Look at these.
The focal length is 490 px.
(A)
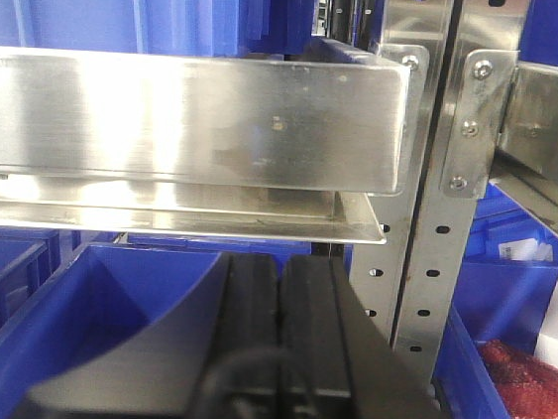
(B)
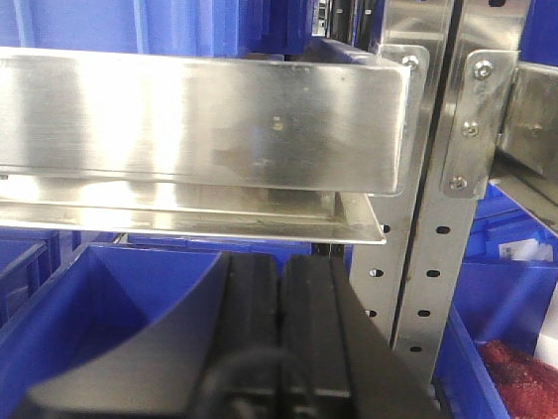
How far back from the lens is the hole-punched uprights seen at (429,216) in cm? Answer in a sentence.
Seen from the camera, the hole-punched uprights seen at (429,216) lies at a depth of 43.7 centimetres.
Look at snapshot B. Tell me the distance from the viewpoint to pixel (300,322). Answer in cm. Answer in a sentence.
From the lens, pixel (300,322) is about 8.7 centimetres away.
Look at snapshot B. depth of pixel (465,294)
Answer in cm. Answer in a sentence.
Seen from the camera, pixel (465,294) lies at a depth of 95.2 centimetres.
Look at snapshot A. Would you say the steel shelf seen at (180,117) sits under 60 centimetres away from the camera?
Yes.
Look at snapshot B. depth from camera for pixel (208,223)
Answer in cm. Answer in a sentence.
Pixel (208,223) is at a depth of 29.3 centimetres.
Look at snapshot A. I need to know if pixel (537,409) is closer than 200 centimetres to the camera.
Yes.
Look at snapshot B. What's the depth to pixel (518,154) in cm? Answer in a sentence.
Seen from the camera, pixel (518,154) lies at a depth of 36.6 centimetres.
